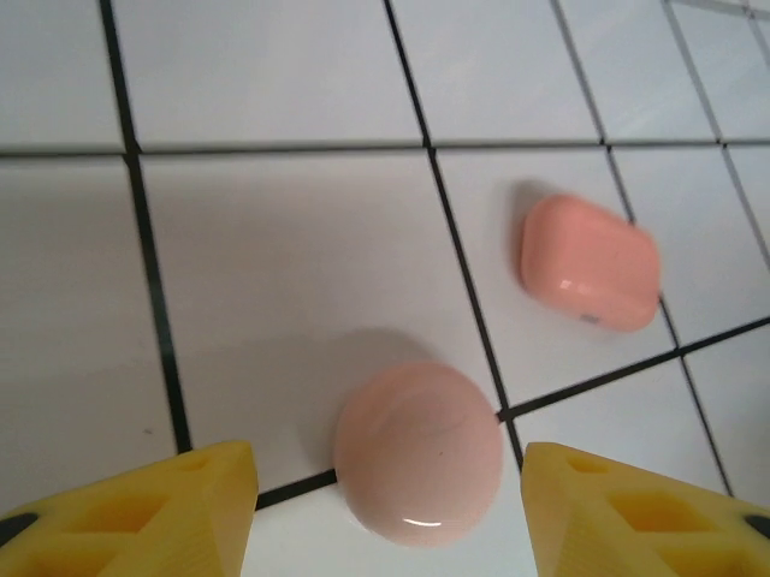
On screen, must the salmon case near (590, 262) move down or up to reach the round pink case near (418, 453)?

down

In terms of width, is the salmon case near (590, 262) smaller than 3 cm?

no

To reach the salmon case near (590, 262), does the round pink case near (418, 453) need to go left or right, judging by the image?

right

